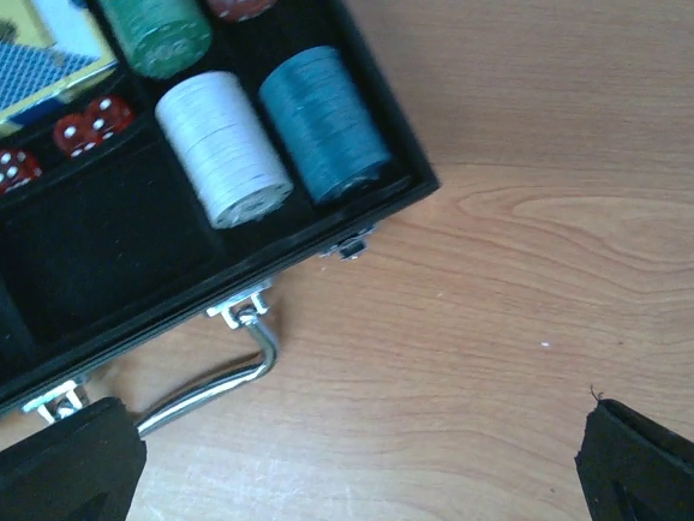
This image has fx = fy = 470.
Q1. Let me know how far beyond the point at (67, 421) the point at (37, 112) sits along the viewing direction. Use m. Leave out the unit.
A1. 0.14

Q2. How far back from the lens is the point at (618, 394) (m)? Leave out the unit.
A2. 0.23

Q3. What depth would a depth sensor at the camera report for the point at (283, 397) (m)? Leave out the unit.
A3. 0.23

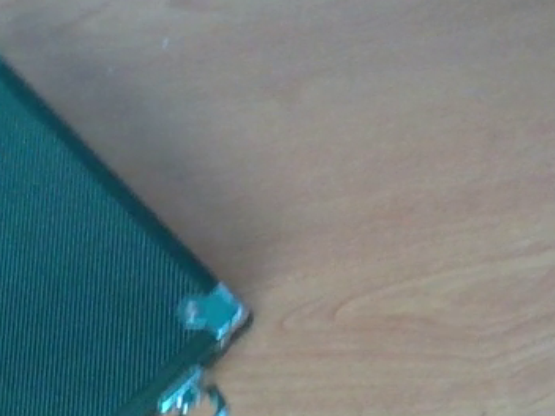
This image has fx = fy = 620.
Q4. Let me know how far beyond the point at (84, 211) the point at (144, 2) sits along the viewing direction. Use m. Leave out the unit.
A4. 0.10

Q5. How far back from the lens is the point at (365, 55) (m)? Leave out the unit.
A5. 0.35

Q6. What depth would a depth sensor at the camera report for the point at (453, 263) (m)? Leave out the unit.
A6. 0.32

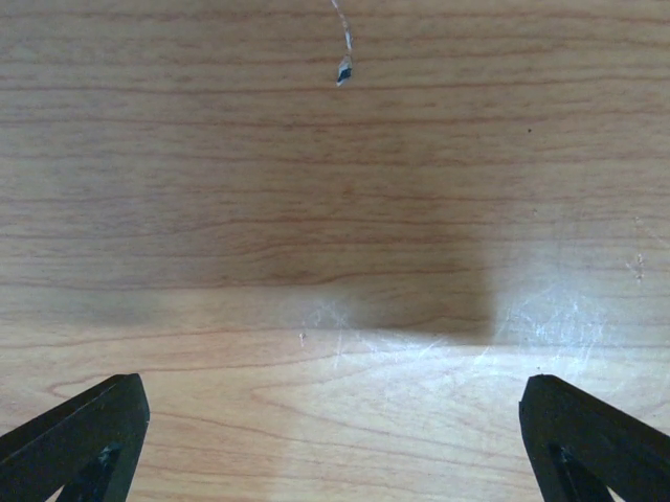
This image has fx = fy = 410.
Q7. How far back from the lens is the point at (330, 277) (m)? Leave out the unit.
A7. 0.11

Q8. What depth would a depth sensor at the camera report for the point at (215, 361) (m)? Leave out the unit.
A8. 0.12

